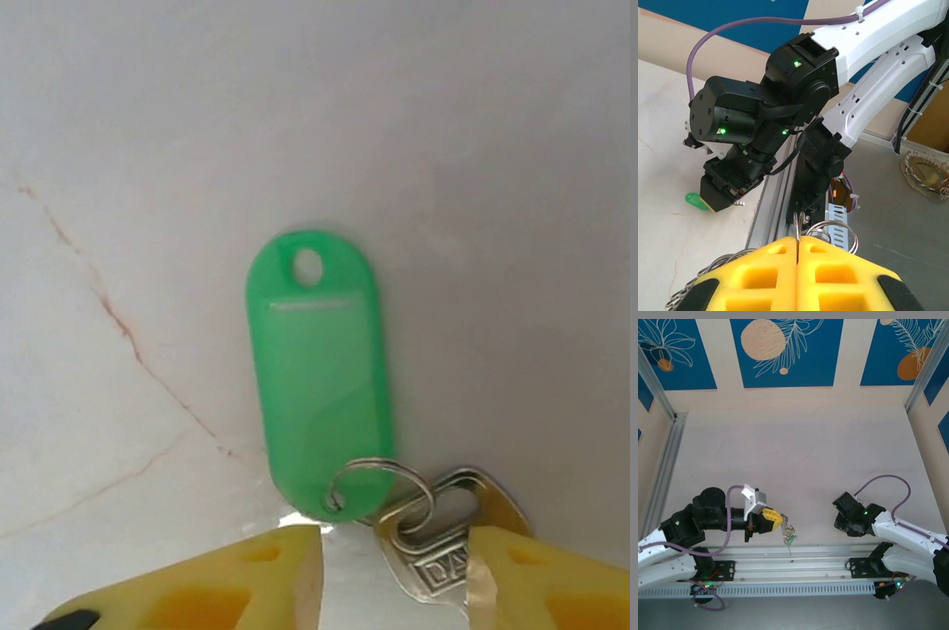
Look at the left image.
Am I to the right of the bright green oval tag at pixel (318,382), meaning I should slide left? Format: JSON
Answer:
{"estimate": true}
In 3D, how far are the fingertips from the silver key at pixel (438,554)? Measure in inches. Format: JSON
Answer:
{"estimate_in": 0.3}
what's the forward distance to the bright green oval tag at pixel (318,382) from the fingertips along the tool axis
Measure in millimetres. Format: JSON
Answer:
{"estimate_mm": 11}
